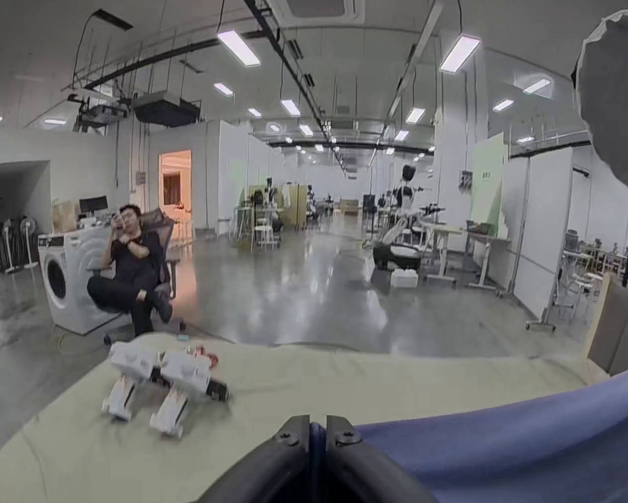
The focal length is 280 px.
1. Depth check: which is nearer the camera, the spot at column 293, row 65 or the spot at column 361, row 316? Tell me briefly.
The spot at column 361, row 316, it seems.
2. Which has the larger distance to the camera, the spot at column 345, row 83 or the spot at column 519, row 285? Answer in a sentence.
The spot at column 345, row 83 is the farther one.
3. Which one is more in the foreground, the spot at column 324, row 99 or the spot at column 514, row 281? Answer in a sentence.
The closer one is the spot at column 514, row 281.
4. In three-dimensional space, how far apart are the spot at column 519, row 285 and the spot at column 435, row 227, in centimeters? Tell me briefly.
About 135 centimeters.
